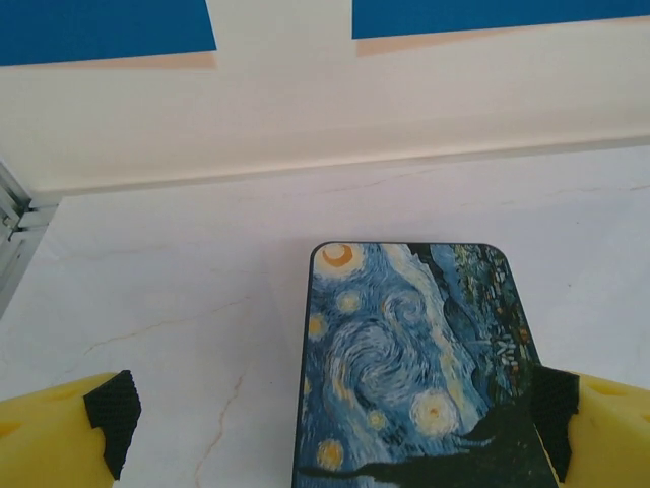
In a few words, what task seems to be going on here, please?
Grasping a decorated flat object
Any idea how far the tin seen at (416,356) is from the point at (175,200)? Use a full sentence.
As the crow flies, the tin seen at (416,356) to the point at (175,200) is 30.7 cm.
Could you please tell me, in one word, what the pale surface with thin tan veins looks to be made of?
Marble
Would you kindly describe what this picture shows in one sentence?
A flat, rounded rectangular object decorated with a Starry Night-style painting lies on a white veined surface, with two yellow gripper fingers with black pads in the foreground.
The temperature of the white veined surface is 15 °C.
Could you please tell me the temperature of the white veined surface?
The white veined surface is at 15 °C.
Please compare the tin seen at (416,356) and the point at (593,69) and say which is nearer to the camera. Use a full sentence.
Between the tin seen at (416,356) and the point at (593,69), the one that comes first in depth is the tin seen at (416,356).
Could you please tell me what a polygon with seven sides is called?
A heptagon
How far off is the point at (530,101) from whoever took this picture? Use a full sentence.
The estimated depth of the point at (530,101) from the camera is 42.5 cm.
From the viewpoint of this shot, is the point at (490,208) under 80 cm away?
Yes
